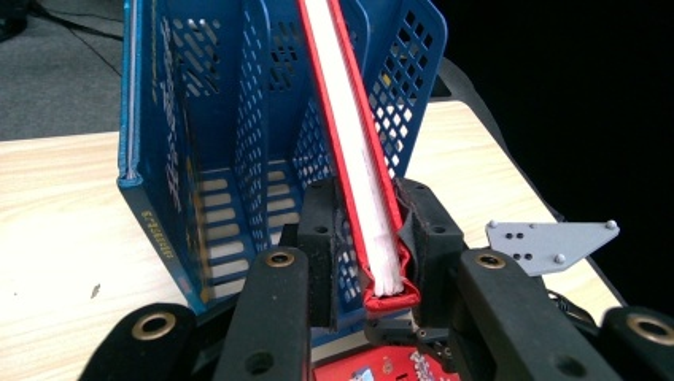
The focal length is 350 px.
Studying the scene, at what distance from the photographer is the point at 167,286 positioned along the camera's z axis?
37.8 centimetres

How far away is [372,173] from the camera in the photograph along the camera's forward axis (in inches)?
3.73

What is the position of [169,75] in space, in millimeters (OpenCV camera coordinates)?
(-114, -79, 235)

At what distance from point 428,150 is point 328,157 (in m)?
0.289

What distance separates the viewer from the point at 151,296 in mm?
369

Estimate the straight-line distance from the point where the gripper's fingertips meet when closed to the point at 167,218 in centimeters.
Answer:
10.0

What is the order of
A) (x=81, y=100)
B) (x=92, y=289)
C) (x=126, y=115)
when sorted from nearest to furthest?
(x=126, y=115) → (x=92, y=289) → (x=81, y=100)

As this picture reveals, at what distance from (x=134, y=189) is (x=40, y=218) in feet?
1.205

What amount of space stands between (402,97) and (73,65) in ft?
4.546

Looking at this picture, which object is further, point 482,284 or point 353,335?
point 353,335

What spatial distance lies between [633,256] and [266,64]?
1.278 m

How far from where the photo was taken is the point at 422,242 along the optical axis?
0.264 ft

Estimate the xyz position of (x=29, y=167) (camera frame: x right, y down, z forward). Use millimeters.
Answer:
(-365, -28, 408)

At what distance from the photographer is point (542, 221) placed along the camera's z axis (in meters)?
0.593

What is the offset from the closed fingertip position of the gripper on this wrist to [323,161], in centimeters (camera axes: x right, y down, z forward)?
(-2.4, -4.1, 28.4)

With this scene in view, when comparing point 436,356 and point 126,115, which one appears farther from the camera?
point 436,356

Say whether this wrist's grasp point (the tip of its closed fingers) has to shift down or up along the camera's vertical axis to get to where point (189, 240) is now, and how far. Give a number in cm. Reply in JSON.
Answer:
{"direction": "down", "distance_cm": 2.5}

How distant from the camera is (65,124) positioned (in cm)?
111.0

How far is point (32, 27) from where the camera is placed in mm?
1282

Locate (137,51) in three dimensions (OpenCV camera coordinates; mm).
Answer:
(-89, -62, 154)

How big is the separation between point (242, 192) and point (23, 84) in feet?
3.992

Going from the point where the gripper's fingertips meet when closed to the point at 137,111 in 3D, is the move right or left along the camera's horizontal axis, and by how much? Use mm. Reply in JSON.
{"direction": "left", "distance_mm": 88}

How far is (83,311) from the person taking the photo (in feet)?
1.129

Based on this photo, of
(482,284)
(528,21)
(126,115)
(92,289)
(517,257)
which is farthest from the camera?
(528,21)

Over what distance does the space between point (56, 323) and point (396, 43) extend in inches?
17.52

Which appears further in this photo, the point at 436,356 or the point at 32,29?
the point at 32,29

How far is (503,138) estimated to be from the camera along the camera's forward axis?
145.6cm
